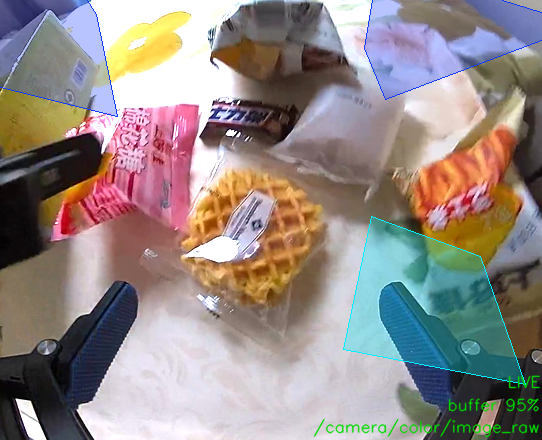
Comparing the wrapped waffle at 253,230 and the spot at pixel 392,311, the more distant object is the wrapped waffle at 253,230.
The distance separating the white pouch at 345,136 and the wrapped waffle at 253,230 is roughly 84 millimeters.
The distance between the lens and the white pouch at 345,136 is 177 millimeters.
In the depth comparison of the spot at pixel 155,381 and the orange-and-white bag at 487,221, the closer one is the orange-and-white bag at 487,221.
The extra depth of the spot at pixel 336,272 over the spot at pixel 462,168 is 68 millimeters.
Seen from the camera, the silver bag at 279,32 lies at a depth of 178 millimeters.
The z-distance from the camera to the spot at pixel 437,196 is 126 millimeters.
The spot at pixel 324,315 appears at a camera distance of 179 millimeters.
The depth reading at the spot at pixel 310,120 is 187 millimeters.
